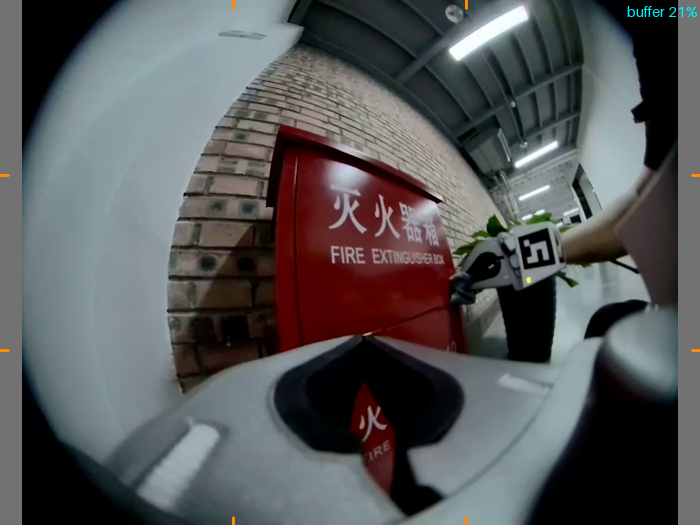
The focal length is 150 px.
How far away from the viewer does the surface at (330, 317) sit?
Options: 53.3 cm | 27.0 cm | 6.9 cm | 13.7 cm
13.7 cm
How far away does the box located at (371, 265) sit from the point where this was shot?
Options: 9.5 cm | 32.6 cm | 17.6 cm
17.6 cm
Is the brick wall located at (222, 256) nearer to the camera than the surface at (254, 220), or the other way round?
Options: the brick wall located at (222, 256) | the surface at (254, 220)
the brick wall located at (222, 256)
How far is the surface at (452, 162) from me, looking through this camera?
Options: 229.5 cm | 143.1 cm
143.1 cm
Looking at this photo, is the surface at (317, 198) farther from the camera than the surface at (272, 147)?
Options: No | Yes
No
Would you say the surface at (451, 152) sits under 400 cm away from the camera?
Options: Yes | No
Yes
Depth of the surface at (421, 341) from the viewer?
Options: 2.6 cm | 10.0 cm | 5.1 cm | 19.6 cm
19.6 cm
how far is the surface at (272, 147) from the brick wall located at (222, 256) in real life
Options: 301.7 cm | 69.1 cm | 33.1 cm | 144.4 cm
33.1 cm
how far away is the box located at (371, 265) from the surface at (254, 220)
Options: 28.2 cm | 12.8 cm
28.2 cm
